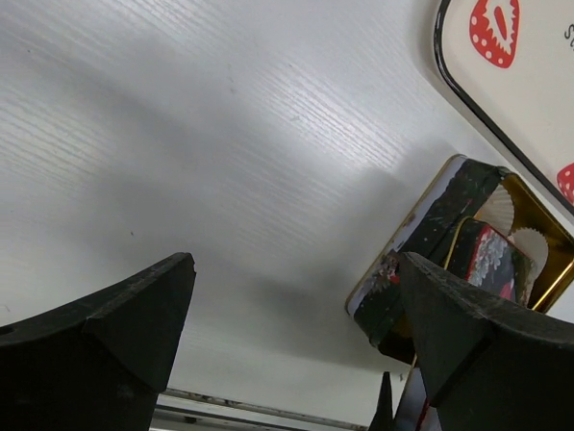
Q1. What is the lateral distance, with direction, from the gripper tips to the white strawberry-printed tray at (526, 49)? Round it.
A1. right by 7 inches

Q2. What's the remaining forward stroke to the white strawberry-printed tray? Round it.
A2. 8 inches

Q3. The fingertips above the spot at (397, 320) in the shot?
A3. yes

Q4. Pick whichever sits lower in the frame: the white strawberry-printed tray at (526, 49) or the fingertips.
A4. the fingertips

